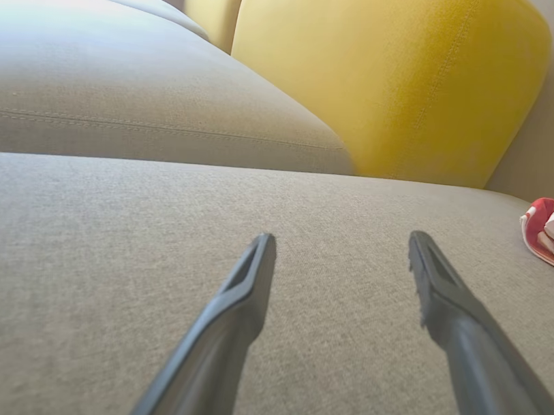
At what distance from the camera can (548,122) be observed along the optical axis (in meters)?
0.579

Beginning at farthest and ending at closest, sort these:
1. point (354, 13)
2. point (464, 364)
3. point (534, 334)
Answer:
point (354, 13), point (534, 334), point (464, 364)

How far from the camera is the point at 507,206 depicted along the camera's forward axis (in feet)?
1.231

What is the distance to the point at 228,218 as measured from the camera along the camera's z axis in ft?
0.633

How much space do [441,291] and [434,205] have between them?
0.247m

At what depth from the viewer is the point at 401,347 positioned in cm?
13.4

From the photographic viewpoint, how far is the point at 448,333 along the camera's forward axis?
72 mm

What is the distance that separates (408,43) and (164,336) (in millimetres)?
591

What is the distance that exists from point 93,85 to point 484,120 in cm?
61.6

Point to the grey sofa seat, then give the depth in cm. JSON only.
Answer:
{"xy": [73, 281], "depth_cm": 13.3}

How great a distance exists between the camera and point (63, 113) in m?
0.373

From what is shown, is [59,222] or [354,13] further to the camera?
[354,13]

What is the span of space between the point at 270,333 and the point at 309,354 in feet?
0.053

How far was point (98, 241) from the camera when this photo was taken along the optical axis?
15.4cm

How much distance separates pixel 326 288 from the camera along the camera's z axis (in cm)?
15.5

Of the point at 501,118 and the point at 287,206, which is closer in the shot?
the point at 287,206

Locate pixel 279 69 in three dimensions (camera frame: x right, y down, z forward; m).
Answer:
(0.005, -0.398, 0.959)

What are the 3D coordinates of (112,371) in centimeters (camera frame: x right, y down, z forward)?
(-4.7, 4.7, 10.6)
